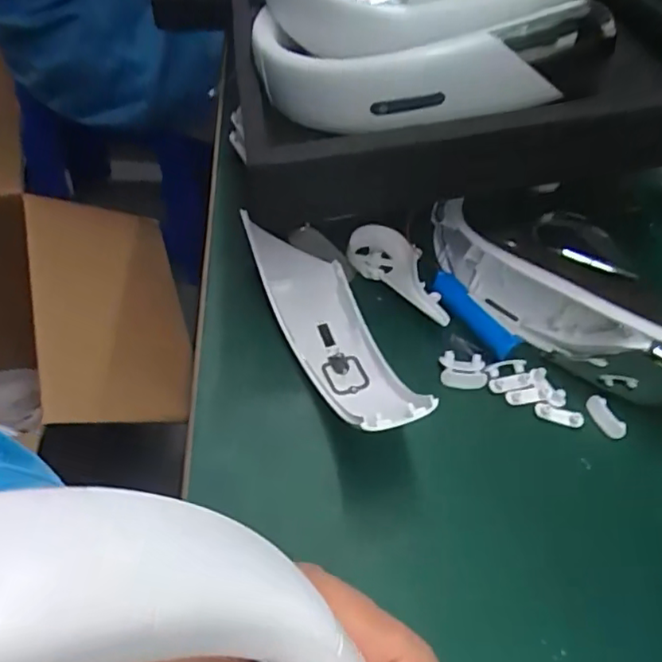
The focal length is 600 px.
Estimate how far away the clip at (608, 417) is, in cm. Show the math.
Endpoints: (589, 397), (623, 437)
Actual size: about 3.1 cm
Apparent size = sqrt((623 - 589)^2 + (437 - 397)^2) = 52 px
Depth = focal length * actual size / apparent size = 600 * 3.1 / 52 = 35.8 cm
